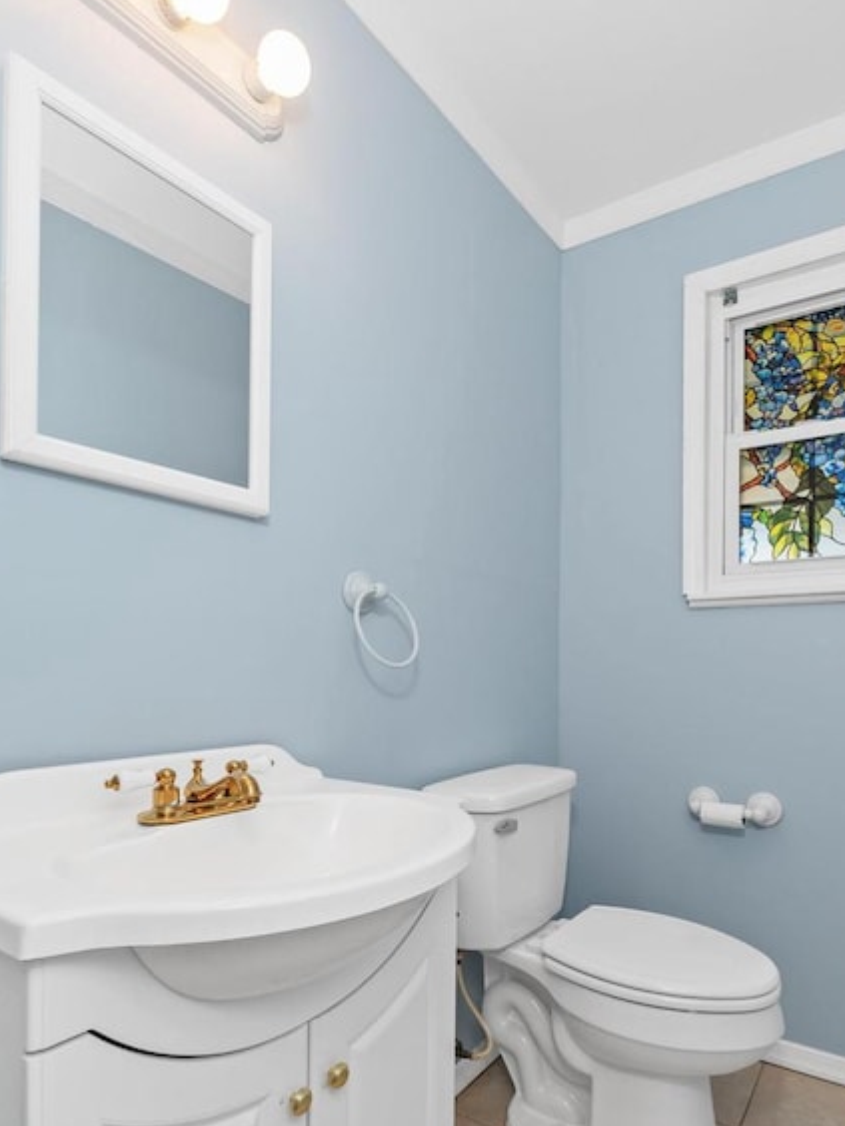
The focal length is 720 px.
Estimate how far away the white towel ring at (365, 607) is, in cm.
144.6
